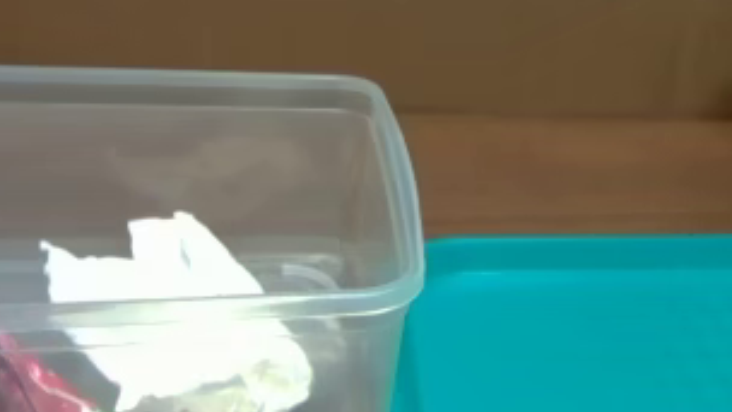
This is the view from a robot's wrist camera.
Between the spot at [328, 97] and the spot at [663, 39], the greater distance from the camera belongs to the spot at [663, 39].
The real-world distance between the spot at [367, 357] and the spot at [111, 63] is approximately 42.8 cm.
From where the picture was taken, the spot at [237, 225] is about 41.7 cm away.
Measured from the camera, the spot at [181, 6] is 58.5 cm away.
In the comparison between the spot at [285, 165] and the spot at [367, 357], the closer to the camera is the spot at [367, 357].
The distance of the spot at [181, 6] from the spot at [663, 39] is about 36.5 cm.
